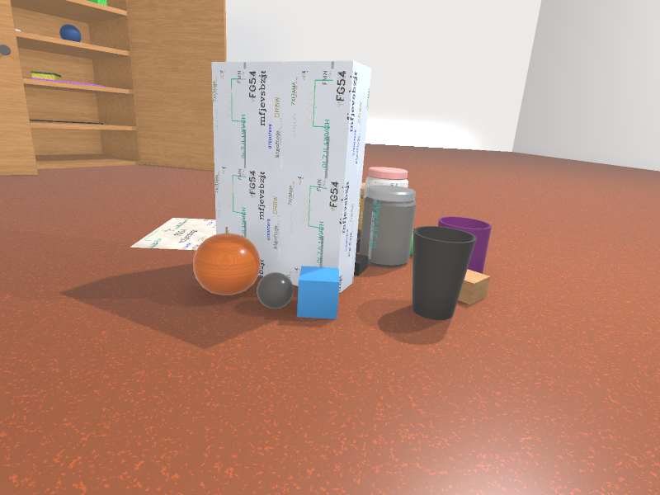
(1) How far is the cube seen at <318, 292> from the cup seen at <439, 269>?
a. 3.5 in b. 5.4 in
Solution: b.
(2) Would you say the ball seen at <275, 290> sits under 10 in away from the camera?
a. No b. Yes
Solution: a.
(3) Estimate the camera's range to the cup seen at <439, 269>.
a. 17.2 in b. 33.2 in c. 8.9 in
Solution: a.
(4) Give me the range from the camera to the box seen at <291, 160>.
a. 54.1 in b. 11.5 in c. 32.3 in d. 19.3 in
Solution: d.
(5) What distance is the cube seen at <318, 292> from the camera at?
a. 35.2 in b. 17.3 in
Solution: b.
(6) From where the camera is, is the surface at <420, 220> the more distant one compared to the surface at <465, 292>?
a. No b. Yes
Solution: b.
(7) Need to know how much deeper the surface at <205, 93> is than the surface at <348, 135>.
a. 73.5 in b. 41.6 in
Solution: b.
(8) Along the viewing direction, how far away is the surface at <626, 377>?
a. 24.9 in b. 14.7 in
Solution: b.
